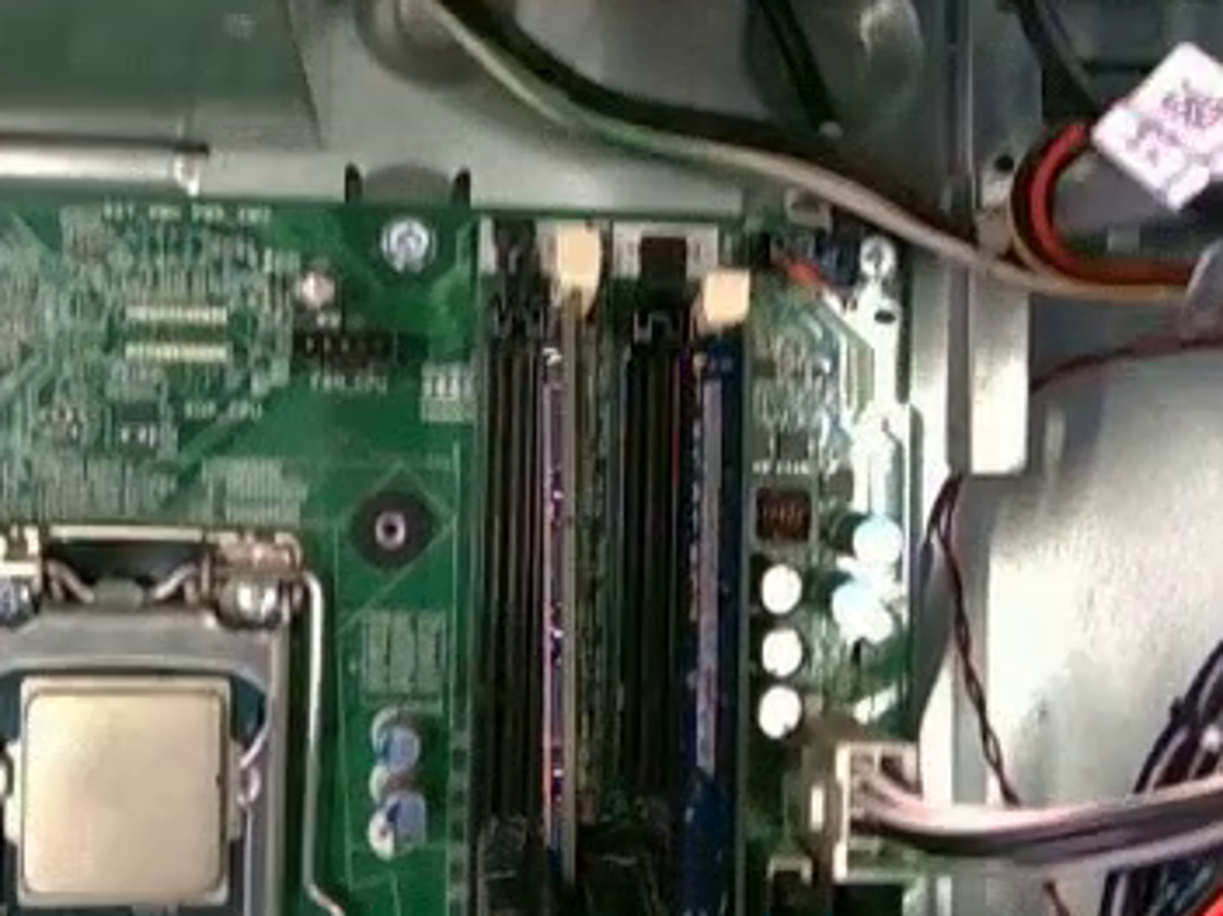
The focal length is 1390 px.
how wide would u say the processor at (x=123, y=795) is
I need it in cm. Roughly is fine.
3 cm.
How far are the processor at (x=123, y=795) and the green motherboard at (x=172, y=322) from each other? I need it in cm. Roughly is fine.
7 cm.
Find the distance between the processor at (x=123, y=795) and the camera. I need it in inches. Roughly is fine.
8 in.
